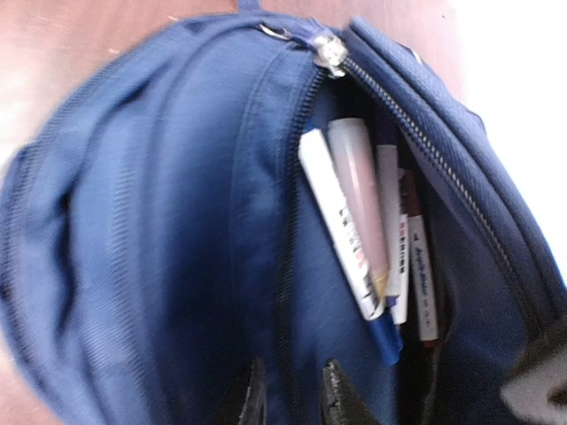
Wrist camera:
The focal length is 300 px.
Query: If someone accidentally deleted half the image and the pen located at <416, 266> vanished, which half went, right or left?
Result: right
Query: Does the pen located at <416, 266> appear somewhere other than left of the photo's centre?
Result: yes
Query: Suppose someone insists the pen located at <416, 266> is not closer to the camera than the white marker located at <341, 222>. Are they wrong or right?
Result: right
